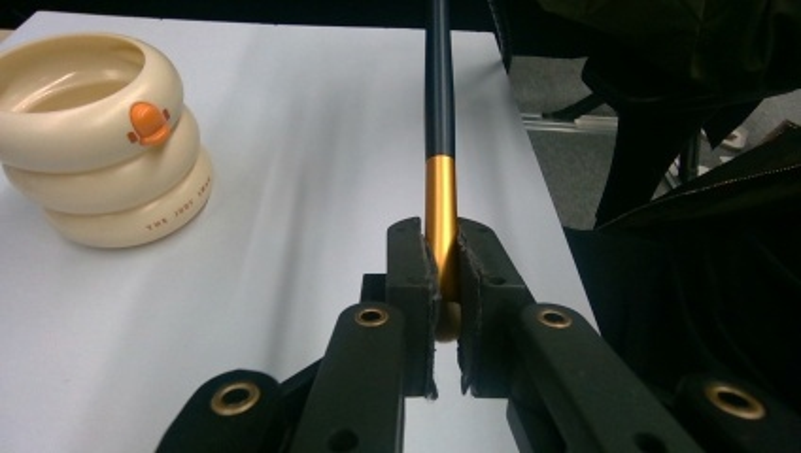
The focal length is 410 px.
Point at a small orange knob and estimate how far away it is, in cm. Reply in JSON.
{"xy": [148, 119], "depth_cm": 21.0}
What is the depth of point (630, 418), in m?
0.050
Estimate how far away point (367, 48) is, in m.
0.437
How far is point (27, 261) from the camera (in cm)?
25.2
